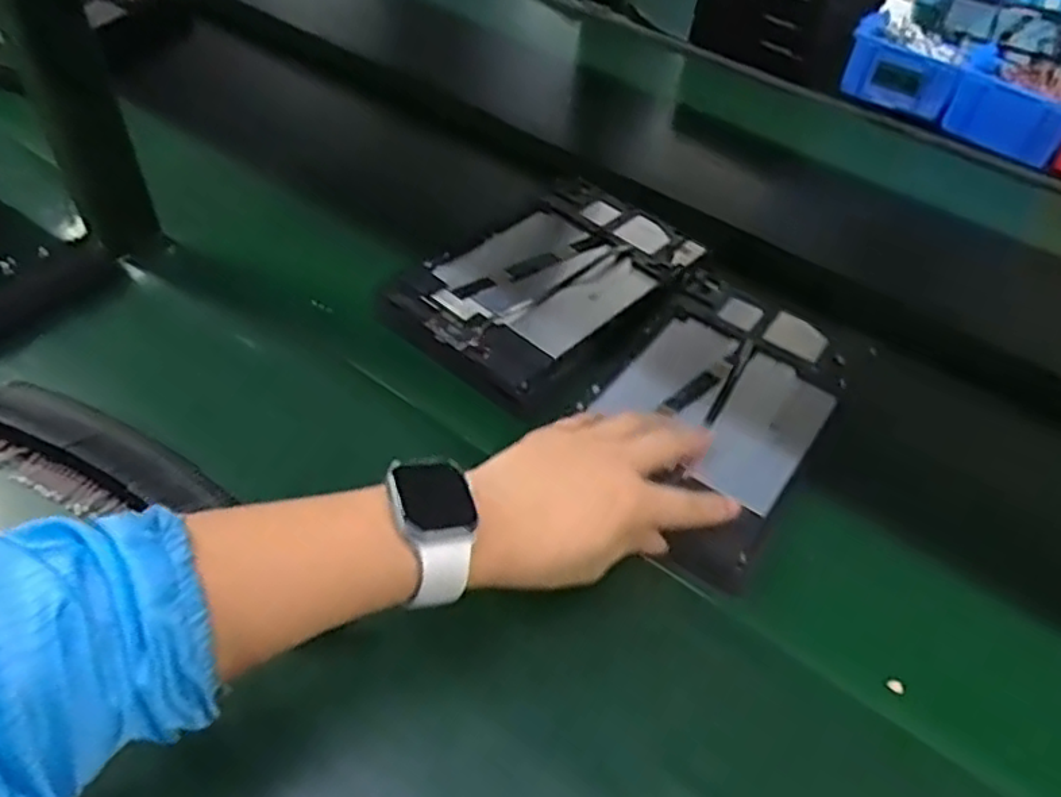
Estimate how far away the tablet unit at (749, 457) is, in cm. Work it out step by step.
Endpoints: (812, 323), (663, 566)
True size ≈ 19.5 cm
Size in pixels = √((812 − 663)² + (566 − 323)²) = 285 px
Focal length ≈ 790 px
Depth = focal length × true size / size in pixels = 790 × 19.5 / 285 = 54.1 cm
